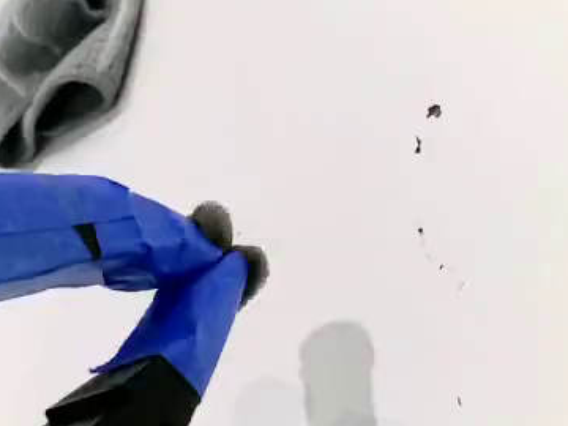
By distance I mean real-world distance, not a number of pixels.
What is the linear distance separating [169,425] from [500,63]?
0.330 ft

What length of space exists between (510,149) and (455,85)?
0.023 meters

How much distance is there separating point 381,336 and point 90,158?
158 mm

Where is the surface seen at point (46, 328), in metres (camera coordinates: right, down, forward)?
(-0.080, 0.039, 0.245)

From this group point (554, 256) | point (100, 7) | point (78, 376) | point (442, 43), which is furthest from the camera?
point (100, 7)

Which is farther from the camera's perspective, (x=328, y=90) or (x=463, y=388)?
(x=328, y=90)

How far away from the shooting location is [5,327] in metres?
0.265

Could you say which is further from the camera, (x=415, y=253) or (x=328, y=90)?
(x=328, y=90)

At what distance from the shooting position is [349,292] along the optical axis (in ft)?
0.522

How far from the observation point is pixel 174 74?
0.813 feet

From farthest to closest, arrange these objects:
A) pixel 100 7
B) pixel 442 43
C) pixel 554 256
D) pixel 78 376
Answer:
pixel 100 7
pixel 78 376
pixel 442 43
pixel 554 256

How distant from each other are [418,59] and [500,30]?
0.070 ft

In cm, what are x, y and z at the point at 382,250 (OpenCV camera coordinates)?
(2.2, 0.8, 15.6)

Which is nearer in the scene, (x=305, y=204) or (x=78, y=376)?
(x=305, y=204)

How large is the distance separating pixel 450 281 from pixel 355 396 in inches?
1.23

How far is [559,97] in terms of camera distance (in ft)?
0.448

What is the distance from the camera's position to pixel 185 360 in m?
0.105

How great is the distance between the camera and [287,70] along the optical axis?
20.2cm

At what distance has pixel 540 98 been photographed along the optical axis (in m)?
0.139

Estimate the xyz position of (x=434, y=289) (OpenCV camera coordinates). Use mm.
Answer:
(30, 15, 143)

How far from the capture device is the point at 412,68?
0.167m

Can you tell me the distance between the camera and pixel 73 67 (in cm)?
28.1
